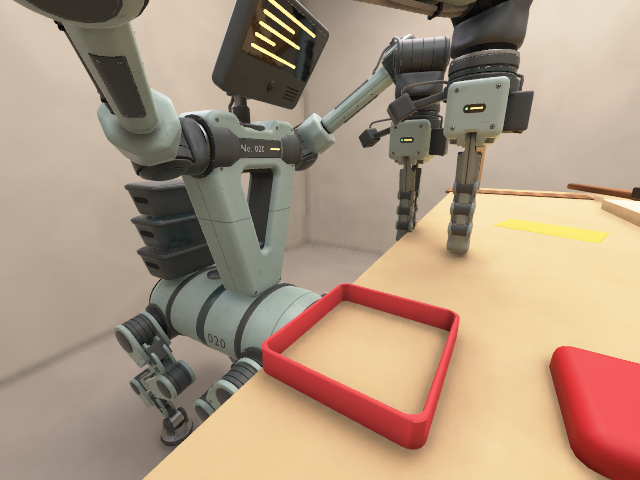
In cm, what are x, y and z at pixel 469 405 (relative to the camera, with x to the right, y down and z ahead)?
(7.2, 7.9, 13.6)

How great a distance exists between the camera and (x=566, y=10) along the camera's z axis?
1618 millimetres

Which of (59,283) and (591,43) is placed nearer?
(59,283)

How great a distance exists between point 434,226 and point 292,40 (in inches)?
17.75

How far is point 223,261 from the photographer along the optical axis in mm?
672

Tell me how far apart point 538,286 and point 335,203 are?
242.7cm

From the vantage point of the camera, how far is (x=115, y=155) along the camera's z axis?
1.328 meters

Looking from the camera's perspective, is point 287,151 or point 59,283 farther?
point 59,283

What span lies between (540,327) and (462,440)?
12.5 centimetres

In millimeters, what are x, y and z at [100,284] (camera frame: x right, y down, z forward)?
(-1047, 212, 1350)

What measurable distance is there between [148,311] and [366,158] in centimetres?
203.8

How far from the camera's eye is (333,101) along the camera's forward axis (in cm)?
242.5

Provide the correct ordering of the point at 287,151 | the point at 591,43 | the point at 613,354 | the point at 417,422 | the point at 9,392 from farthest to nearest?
the point at 591,43
the point at 9,392
the point at 287,151
the point at 613,354
the point at 417,422

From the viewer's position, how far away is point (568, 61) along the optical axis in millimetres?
1664

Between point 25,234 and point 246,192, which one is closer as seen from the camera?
point 25,234

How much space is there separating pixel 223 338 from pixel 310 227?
2223 millimetres

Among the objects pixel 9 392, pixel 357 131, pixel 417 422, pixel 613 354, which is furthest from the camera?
pixel 357 131

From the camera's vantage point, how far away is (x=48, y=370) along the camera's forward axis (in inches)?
46.23

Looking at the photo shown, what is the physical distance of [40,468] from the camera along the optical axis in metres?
0.807

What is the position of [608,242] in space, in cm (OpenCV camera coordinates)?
(40.2, 0.3, 39.4)

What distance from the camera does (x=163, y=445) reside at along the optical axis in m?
0.871

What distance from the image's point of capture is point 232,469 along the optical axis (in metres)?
0.108

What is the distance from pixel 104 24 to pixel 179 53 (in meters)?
1.700
